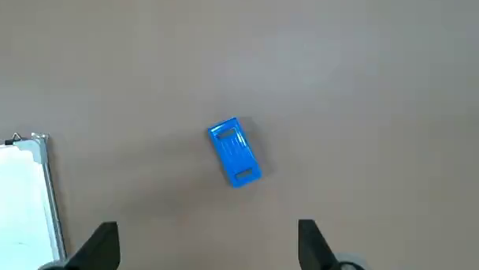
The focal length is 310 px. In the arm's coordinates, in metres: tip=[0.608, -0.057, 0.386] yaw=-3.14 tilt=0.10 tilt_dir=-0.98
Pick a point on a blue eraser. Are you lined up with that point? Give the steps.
Blue eraser: pixel (228, 136)
Going straight down, the gripper lands at: (235, 142)
Gap right in the image ≈ -0.012 m
Gap up in the image ≈ 0.009 m
Image right, in the arm's axes = (cos(yaw), sin(yaw)) = (cos(-3.14), sin(-3.14)) = (-1.000, -0.002)
Image up, in the arm's axes = (-sin(yaw), cos(yaw)) = (0.002, -1.000)
Move = gap right × image right + gap up × image up = -0.012 × (-1.000, -0.002) + 0.009 × (0.002, -1.000) = (0.012, -0.009) m
New position = tip + move = (0.608, -0.057) + (0.012, -0.009) = (0.620, -0.066) m
Length of the move = √(0.012² + (-0.009)²) = 0.015 m
Lined up (within 0.02 m)? 0.015 < 0.02, so yes
